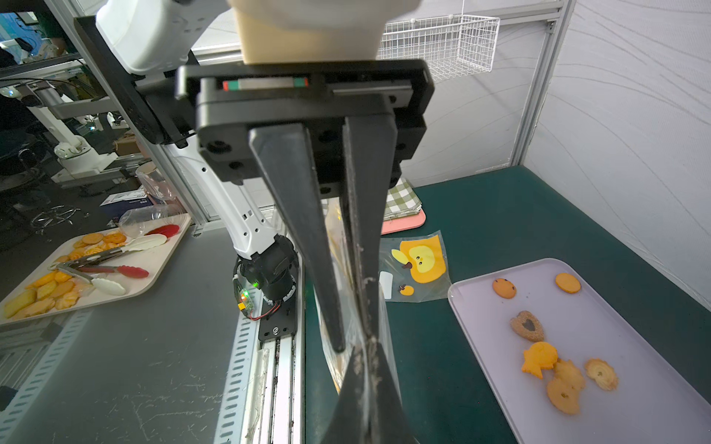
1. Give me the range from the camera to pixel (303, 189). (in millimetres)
101
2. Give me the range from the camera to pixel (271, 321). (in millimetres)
493
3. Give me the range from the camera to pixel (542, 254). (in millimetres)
575
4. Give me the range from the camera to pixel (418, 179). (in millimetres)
825
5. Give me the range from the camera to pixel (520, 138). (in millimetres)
814
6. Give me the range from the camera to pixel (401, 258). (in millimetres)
591
